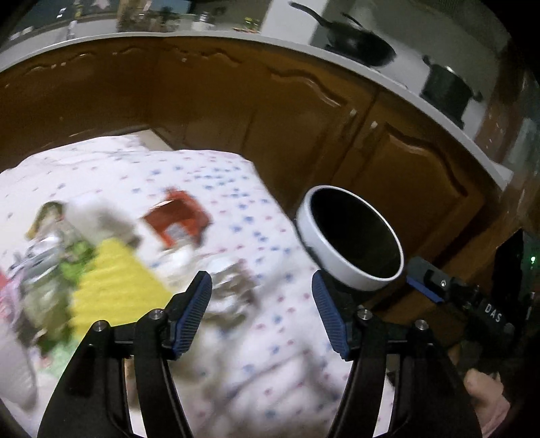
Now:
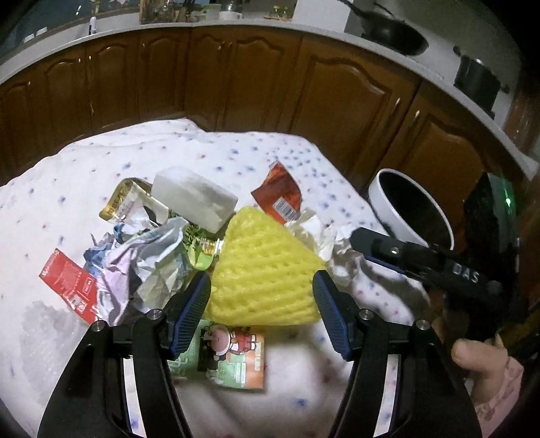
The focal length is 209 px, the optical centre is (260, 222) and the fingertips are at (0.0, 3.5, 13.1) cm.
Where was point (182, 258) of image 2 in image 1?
[60, 280]
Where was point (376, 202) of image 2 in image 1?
[302, 223]
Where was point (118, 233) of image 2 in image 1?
[28, 254]
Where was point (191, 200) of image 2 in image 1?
[87, 226]
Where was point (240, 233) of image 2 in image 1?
[96, 266]
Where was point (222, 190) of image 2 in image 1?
[121, 215]
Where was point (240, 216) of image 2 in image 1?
[101, 248]
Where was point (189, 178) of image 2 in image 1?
[92, 205]
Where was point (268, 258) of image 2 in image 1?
[111, 293]
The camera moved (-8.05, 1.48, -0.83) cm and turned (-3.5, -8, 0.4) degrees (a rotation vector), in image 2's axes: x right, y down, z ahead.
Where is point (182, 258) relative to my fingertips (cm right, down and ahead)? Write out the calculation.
Same point in image 1: (60, 280)
Lens distortion: too large to triangulate
Depth by eye ≈ 11.8 cm
Right of the camera ≈ -4.6 cm
Down from the camera ≈ 2.2 cm
Offset = (right, down, depth) - fingertips = (-4.6, 2.2, 11.8) - (0.0, 3.5, 13.1) = (-4.6, -1.3, -1.3) cm
Between the fingers? maybe
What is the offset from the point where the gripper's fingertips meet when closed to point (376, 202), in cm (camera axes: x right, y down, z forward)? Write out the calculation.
Same point in image 1: (302, 223)
Lens distortion: too large to triangulate
Depth by eye ≈ 28.7 cm
Right of the camera ≈ 18.0 cm
Down from the camera ≈ -3.1 cm
Offset = (right, down, depth) - fingertips = (18.0, -3.1, 28.7) - (0.0, 3.5, 13.1) = (18.0, -6.6, 15.6) cm
Between the fingers? no
